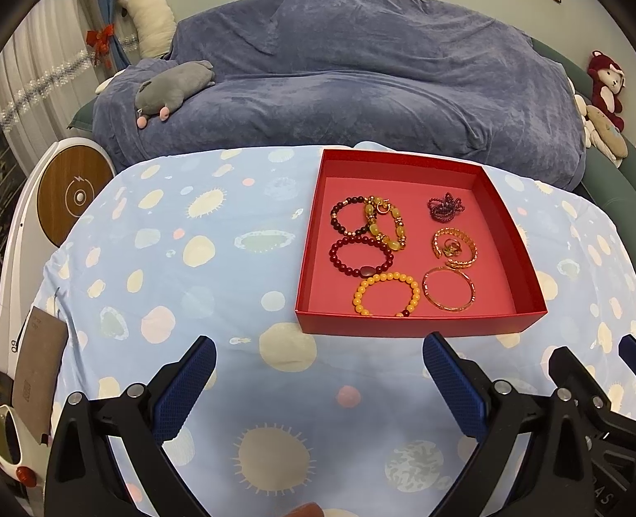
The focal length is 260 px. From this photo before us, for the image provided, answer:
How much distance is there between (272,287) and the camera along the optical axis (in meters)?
0.258

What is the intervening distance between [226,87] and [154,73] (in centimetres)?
45.9

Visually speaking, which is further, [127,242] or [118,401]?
[127,242]

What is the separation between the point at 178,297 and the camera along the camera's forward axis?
254 millimetres

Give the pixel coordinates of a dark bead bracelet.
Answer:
(346, 216)

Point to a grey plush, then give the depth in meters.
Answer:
(172,87), 0.736 meters

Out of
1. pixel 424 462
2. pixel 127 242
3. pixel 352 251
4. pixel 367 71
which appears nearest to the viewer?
pixel 424 462

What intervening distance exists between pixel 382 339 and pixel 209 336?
0.542 feet

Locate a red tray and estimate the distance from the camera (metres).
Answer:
(420, 325), 0.189 metres

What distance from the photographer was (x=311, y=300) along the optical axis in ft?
0.808

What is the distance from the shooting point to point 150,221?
336mm

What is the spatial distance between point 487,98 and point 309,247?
1.114m

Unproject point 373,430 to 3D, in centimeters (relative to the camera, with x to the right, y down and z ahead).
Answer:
(4.5, 14.1, 17.1)

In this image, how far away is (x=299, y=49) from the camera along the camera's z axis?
874 millimetres

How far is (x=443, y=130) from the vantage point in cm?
69.5

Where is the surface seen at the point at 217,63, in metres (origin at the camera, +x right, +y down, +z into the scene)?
(-0.528, -1.030, 0.977)

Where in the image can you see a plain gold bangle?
(449, 294)

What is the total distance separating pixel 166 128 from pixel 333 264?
94.8cm

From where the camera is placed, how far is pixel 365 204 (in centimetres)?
32.3

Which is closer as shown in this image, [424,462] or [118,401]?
[118,401]

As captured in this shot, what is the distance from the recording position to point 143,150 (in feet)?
2.671

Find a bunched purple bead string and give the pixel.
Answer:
[445,205]

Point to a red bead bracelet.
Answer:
[360, 257]
